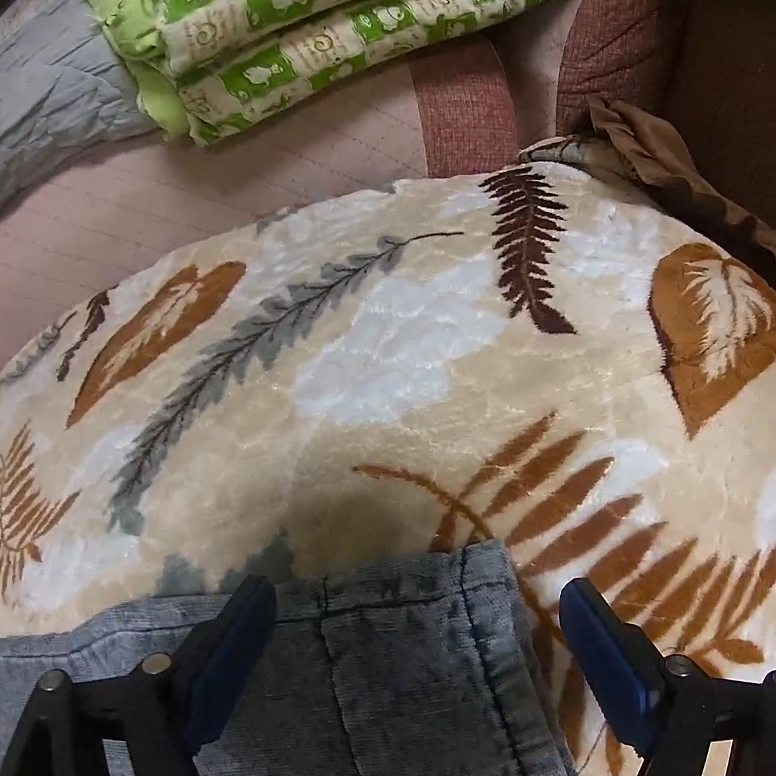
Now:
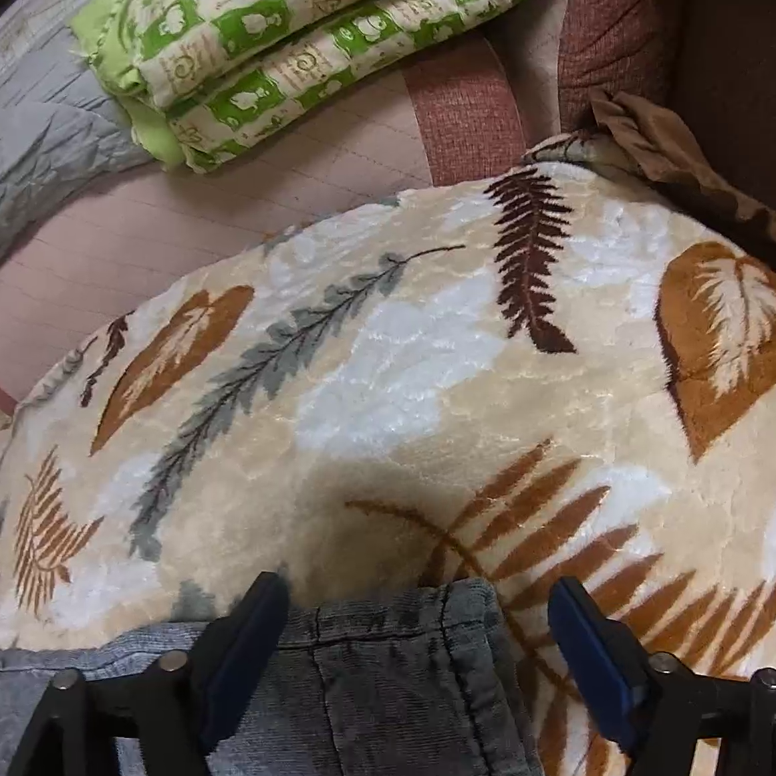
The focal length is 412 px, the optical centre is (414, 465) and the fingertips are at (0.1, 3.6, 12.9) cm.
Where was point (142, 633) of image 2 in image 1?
[124, 610]
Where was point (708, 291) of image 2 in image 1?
[696, 286]
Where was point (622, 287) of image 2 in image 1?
[616, 278]
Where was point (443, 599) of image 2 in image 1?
[461, 561]
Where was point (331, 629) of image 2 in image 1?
[340, 597]
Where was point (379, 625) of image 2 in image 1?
[393, 590]
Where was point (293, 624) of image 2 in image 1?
[296, 595]
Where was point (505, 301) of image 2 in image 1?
[505, 284]
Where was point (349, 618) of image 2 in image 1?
[360, 584]
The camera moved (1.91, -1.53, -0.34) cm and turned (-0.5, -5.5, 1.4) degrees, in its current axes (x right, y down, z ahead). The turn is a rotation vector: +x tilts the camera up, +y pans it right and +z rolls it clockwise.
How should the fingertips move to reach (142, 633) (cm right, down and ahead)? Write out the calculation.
Same point in image 1: (124, 610)
Lens distortion: too large to triangulate
Depth by eye ≈ 15.0 cm
Right of the camera ≈ -12.8 cm
Down from the camera ≈ 7.9 cm
Offset = (right, down, depth) − fingertips = (-12.8, 7.9, 15.0) − (0.1, 3.6, 12.9) = (-12.9, 4.3, 2.1) cm
If I closed now, would that point be between the fingertips? no
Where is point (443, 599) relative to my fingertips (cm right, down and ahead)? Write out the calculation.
Same point in image 1: (461, 561)
Lens distortion: small
With the camera's turn undone = (461, 561) rotated by (0.5, 5.5, -1.4) degrees = (504, 557)
Disparity in x = 504 − 443 = 61 px
Pixels from centre = 504 − 414 = 90 px
Depth = (focal length × move right − pixels from centre × move ahead) / disparity = (412 × 1.91 − 90 × (-0.34)) / 61 = (786.92 − (-30.6)) / 61 = 817.52 / 61 = 13.4 cm
Right of the camera ≈ 1.0 cm
Down from the camera ≈ 4.5 cm
Offset = (right, down, depth) − fingertips = (1.0, 4.5, 13.4) − (0.1, 3.6, 12.9) = (0.9, 0.9, 0.5) cm
If I closed now, would that point be between the fingertips? yes
